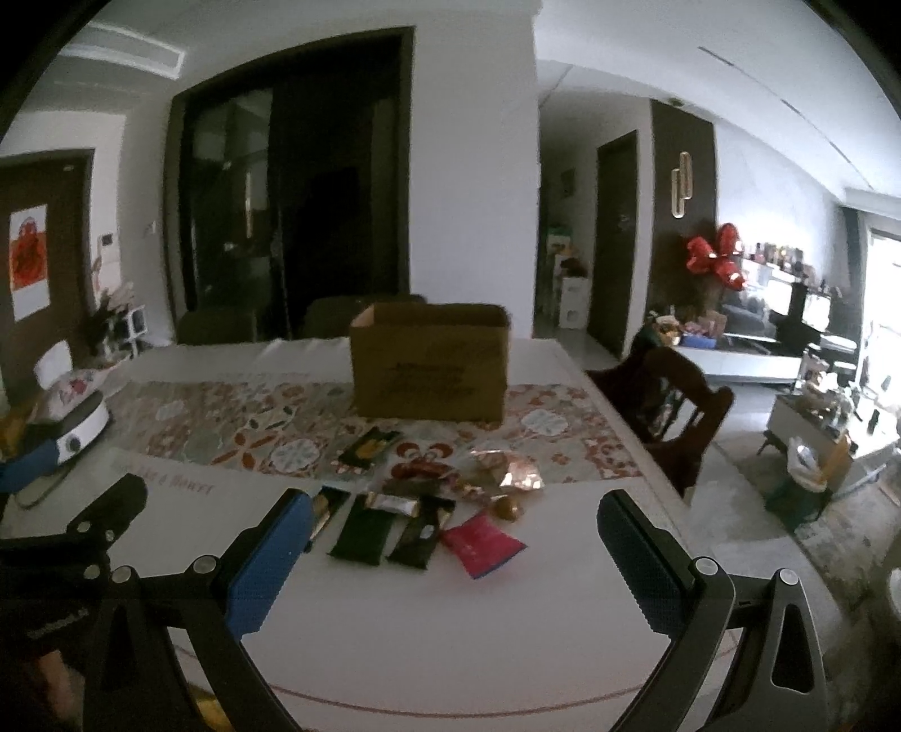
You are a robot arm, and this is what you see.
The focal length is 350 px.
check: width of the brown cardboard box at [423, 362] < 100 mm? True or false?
false
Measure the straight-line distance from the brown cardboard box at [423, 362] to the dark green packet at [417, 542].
258 mm
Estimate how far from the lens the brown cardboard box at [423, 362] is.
489 mm
